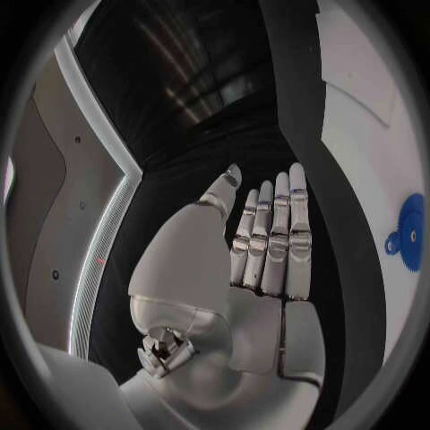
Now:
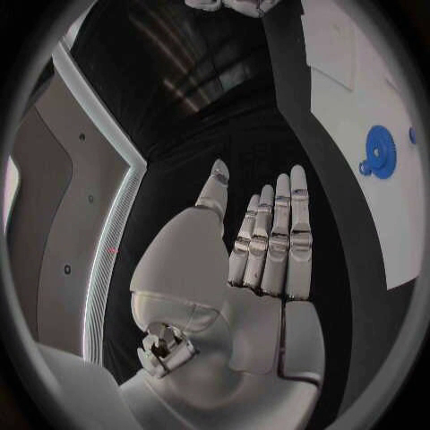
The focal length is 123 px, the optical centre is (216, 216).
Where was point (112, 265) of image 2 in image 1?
[100, 276]
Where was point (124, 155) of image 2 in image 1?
[119, 162]
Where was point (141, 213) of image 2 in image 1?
[132, 226]
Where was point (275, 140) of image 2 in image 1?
[277, 161]
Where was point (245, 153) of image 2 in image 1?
[245, 174]
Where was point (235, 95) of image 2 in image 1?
[237, 109]
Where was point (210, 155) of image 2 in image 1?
[206, 171]
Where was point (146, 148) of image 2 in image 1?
[142, 157]
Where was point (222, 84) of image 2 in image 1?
[223, 97]
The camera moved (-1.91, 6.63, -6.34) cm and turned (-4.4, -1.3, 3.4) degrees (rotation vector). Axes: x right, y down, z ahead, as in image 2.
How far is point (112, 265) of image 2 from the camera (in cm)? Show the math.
Same point in image 1: (100, 276)
Lens distortion: too large to triangulate
Depth ≈ 99.4 cm
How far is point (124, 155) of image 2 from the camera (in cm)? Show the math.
Same point in image 1: (119, 162)
Lens distortion: too large to triangulate
Depth ≈ 111.8 cm
